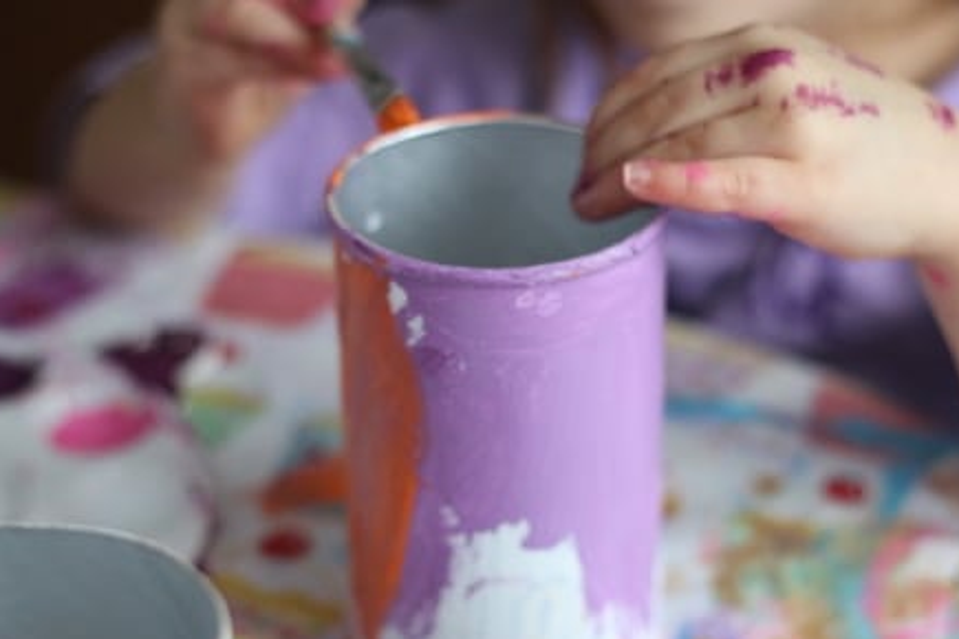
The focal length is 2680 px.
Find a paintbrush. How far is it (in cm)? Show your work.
Position in the image: (373, 80)
Edges: (333, 27), (404, 124)
Size in pixels = √((404 - 333)² + (124 - 27)²) = 120 px
True size ≈ 2.9 cm
Depth = focal length · true size / size in pixels = 2680 · 2.9 / 120 = 64.8 cm
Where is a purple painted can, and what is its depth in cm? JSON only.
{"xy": [497, 428], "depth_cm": 57.4}
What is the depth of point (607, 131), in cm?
60.1
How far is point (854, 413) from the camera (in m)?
0.724
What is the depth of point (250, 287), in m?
0.788
